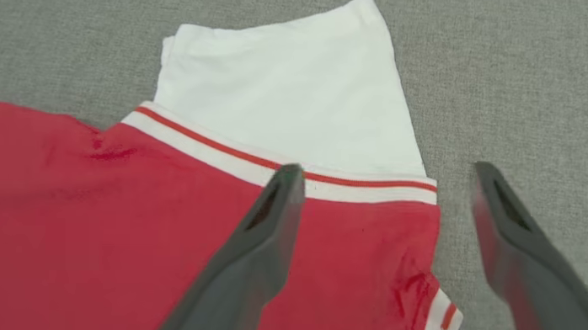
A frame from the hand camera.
What's the camera's distance to the spot at x=534, y=274?
About 6.8 cm.
is the camera less than 35 cm away from the spot at x=350, y=234
Return a boolean.
true
Does the camera see the spot at x=473, y=294 from a shorter distance than the spot at x=54, y=172? Return a boolean.
true
